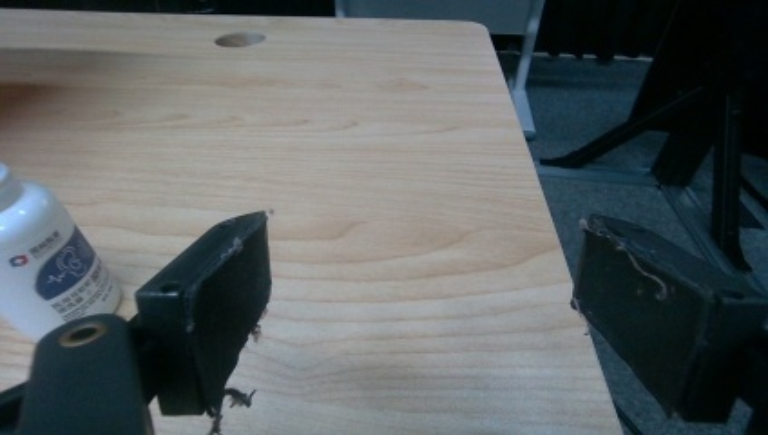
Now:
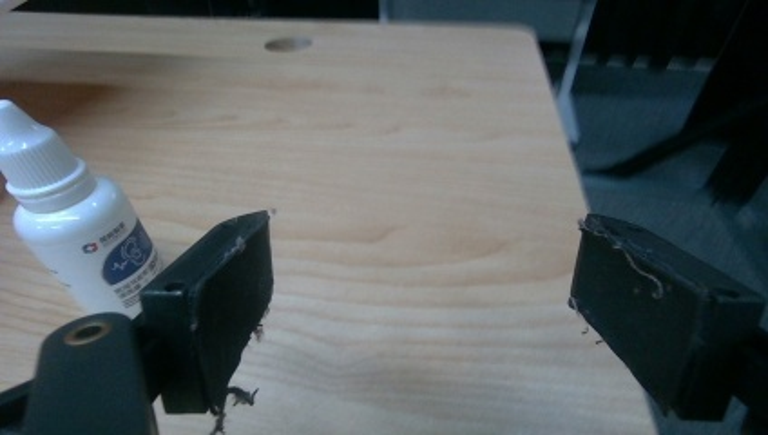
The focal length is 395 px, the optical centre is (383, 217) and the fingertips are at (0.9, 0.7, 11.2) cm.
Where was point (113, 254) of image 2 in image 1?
[47, 266]
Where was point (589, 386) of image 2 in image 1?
[552, 368]
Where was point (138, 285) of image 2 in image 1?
[80, 298]
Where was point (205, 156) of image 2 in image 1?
[153, 158]
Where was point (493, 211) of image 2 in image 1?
[454, 202]
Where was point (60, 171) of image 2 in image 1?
out of view
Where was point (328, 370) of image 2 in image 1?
[292, 372]
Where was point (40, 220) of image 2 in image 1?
out of view
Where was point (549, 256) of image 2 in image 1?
[510, 243]
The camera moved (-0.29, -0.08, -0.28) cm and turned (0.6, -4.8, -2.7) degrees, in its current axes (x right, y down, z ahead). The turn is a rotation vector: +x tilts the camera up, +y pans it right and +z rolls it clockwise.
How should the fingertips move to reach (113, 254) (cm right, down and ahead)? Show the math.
Match in image 1: (47, 266)
Lens distortion: small
With the camera's turn undone = (47, 266) rotated by (-0.6, 4.8, 2.7) degrees = (98, 253)
Disparity in x = 98 - 113 = -15 px
Pixels from centre = 98 - 383 = -285 px
Depth = (focal length * move right - pixels from centre * move ahead) / disparity = (395 * (-0.29) - (-285) * (-0.28)) / (-15) = (-114.55 - 79.8) / (-15) = -194.35 / (-15) = 13.0 cm
Right of the camera = (x - centre x) * depth / focal length = (113 - 383) * 13.0 / 395 = -8.9 cm
Down from the camera = (y - centre y) * depth / focal length = (254 - 217) * 13.0 / 395 = 1.2 cm
From the fingertips = (right, down, depth) - fingertips = (-8.9, 1.2, 13.0) - (0.9, 0.7, 11.2) = (-9.8, 0.5, 1.8) cm
If I closed now, would that point be between the fingertips? no
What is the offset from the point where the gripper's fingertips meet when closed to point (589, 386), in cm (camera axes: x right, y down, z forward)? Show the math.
Match in image 1: (552, 368)
Lens distortion: small
With the camera's turn undone = (552, 368) rotated by (-0.6, 4.8, 2.7) degrees = (586, 388)
Disparity in x = 586 - 589 = -3 px, too small to triangulate
Depth by eye: about 13.0 cm
Right of the camera = (x - centre x) * depth / focal length = (589 - 383) * 13.0 / 395 = 6.8 cm
Down from the camera = (y - centre y) * depth / focal length = (386 - 217) * 13.0 / 395 = 5.6 cm
From the fingertips = (right, down, depth) - fingertips = (6.8, 5.6, 13.0) - (0.9, 0.7, 11.2) = (5.9, 4.9, 1.8) cm
If I closed now, would that point be between the fingertips? no
